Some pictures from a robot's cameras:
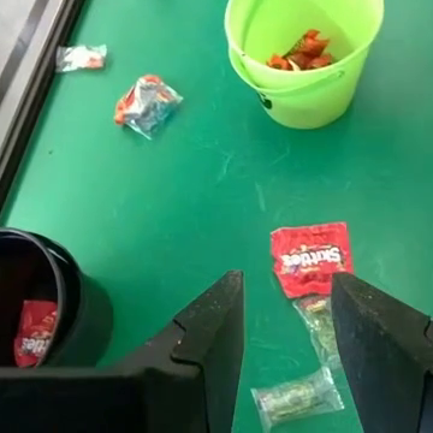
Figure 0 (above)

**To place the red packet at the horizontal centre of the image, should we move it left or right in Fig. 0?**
Left

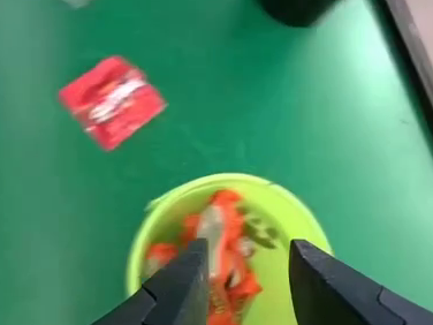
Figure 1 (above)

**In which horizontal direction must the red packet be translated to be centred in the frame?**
Right

